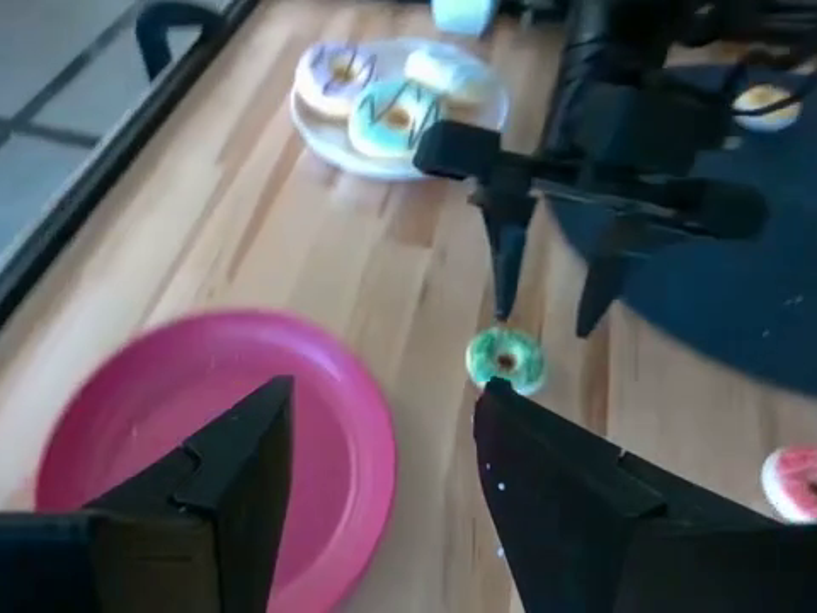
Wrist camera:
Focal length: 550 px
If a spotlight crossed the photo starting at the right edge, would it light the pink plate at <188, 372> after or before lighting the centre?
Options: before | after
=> after
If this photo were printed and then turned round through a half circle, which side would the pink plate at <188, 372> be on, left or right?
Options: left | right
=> right
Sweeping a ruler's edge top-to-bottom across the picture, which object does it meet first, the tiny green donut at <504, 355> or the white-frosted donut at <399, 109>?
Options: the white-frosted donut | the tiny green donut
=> the white-frosted donut
